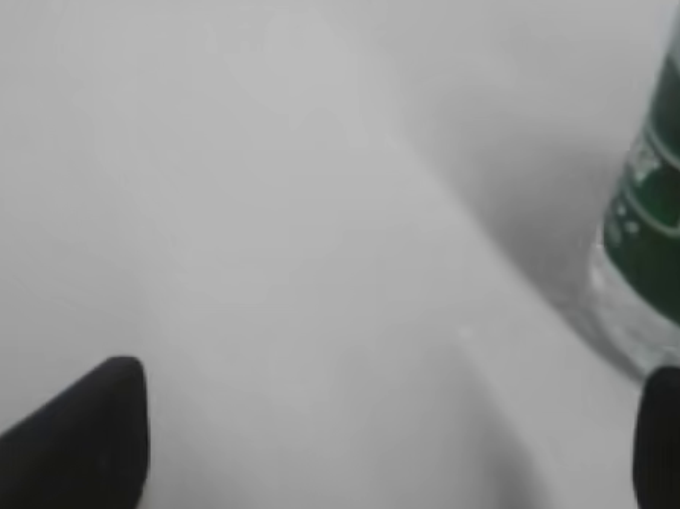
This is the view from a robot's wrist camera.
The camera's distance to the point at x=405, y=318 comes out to 0.193 m.
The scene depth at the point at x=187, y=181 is 0.227 m.
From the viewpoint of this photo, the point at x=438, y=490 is 0.162 m away.
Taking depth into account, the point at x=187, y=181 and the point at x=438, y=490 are 0.118 m apart.
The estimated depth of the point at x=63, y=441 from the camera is 0.095 m.
